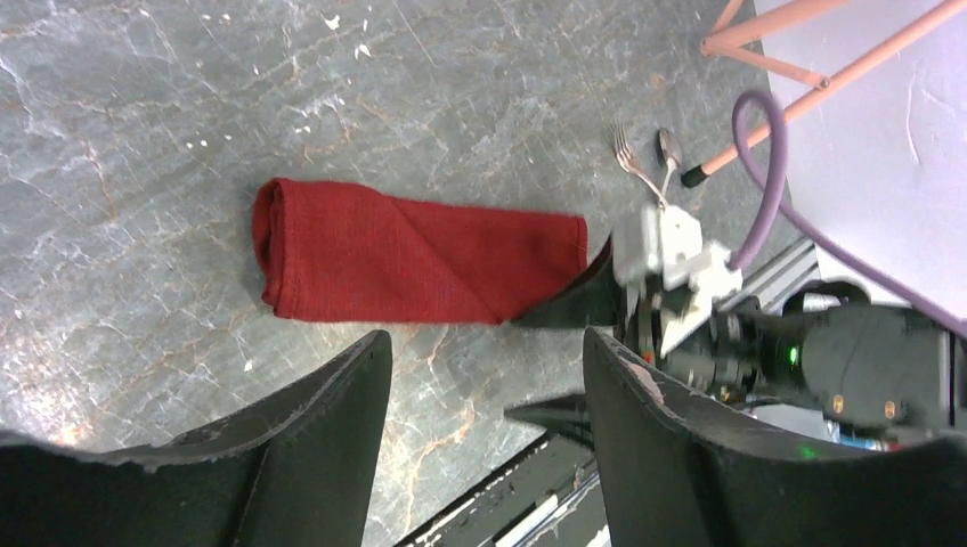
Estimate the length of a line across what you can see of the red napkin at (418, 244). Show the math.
Actual size ≈ 8.5 cm
Edges: (415, 321), (421, 202)
Size in pixels = √((421 − 415)² + (321 − 202)²) = 119 px
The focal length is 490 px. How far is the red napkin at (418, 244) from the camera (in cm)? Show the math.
Distance = focal length × actual size ÷ size in pixels = 490 × 8.5 ÷ 119 = 35.0 cm
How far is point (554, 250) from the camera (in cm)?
41.8
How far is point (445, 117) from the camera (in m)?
0.37
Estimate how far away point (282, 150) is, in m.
0.31
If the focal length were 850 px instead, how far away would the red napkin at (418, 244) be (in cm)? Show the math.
Distance = focal length × actual size ÷ size in pixels = 850 × 8.5 ÷ 119 = 60.7 cm
